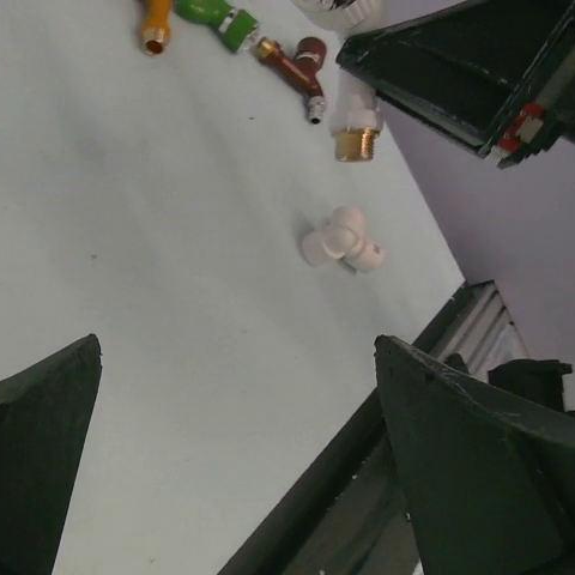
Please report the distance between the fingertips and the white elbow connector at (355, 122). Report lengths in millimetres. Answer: 145 millimetres.
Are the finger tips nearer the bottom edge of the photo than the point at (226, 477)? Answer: No.
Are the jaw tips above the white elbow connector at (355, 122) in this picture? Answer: No.
